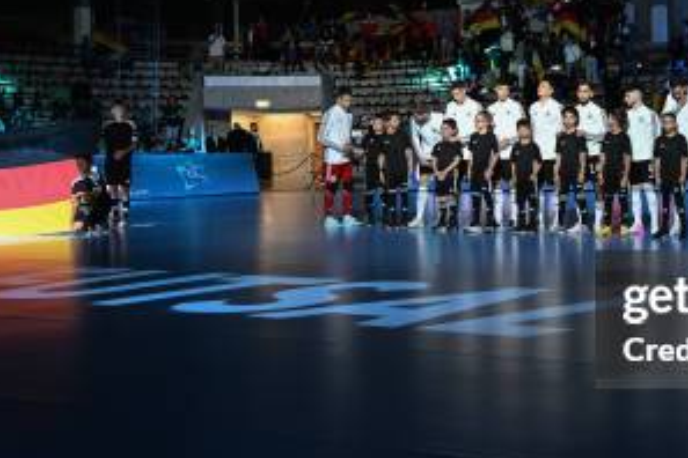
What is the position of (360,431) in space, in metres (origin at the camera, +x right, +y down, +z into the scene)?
(0.07, 0.77, 4.15)

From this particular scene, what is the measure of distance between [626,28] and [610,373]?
25.6 meters

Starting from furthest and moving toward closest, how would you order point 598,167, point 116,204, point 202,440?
point 116,204
point 598,167
point 202,440

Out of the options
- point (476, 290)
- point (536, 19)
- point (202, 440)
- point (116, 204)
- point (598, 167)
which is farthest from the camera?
point (536, 19)

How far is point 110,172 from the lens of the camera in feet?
54.9

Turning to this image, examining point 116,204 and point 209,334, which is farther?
point 116,204

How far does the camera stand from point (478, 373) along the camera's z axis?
5.11m

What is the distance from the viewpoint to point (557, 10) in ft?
94.0

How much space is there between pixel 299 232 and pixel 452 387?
33.6ft

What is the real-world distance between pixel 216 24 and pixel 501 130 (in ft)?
71.4

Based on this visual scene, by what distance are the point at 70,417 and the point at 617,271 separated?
588 cm

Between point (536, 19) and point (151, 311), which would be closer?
point (151, 311)

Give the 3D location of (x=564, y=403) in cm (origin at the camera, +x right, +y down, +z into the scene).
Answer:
(93, 74, 447)

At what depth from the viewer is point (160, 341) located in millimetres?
6402

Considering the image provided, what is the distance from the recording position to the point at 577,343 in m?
5.81

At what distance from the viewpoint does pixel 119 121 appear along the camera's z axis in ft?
52.4

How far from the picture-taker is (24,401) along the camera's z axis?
492 cm

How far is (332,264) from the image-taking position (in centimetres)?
1060

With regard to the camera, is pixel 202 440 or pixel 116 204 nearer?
pixel 202 440

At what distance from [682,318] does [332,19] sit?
31.7 m

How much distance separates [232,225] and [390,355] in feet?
36.7

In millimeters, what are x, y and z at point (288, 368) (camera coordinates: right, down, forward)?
(-268, 693, 5419)

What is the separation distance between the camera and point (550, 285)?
8342 millimetres
